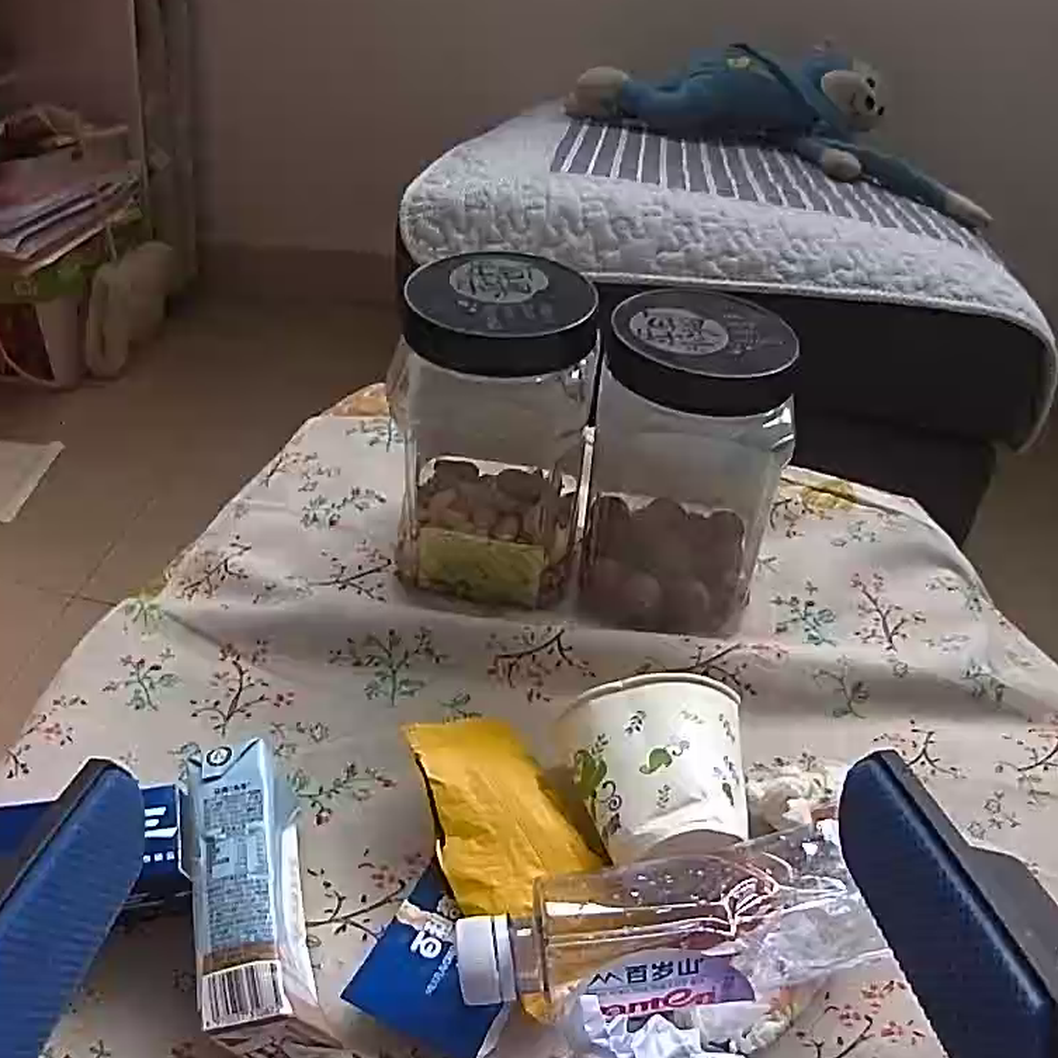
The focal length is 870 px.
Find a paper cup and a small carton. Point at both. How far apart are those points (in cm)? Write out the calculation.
Paper cup: at (654, 749), depth ≈ 33.5 cm
Small carton: at (247, 921), depth ≈ 25.9 cm
Gap in the image plane ≈ 15.1 cm
Depth gap = 33.5 − 25.9 = 7.6 cm
Distance = √(gap in the image plane² + depth gap²) = √(15.1² + 7.6²) = 16.9 cm
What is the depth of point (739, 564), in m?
0.44
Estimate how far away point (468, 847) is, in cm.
31.5
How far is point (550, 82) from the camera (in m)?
1.14
